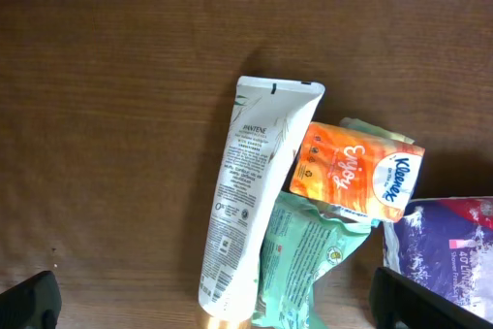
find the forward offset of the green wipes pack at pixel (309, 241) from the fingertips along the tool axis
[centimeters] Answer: Estimated 12 centimeters.
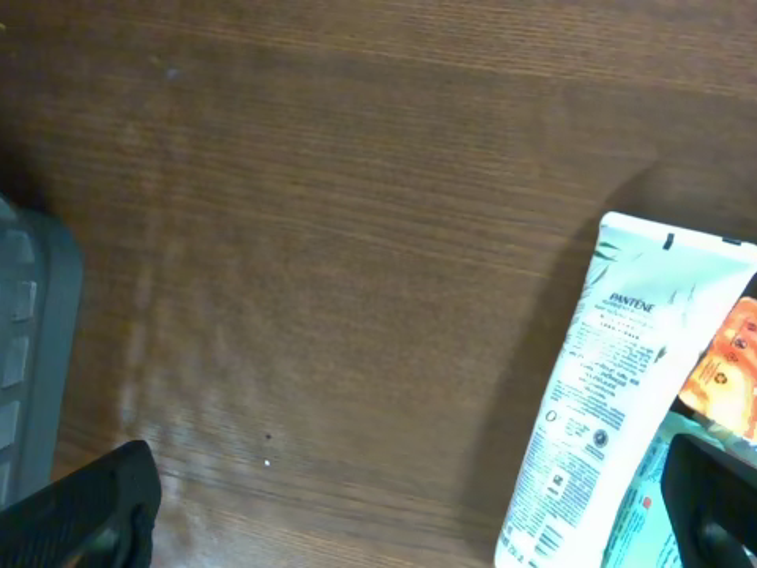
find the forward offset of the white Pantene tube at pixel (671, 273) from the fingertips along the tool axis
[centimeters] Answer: Estimated 14 centimeters.
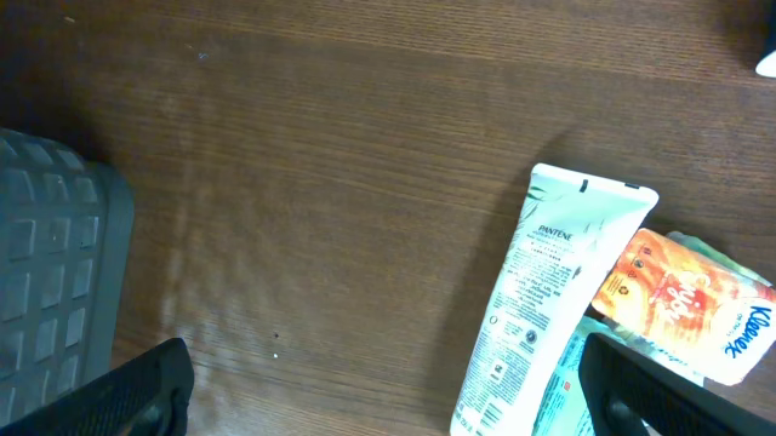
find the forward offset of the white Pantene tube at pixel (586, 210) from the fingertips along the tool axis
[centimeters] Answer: Estimated 14 centimeters.
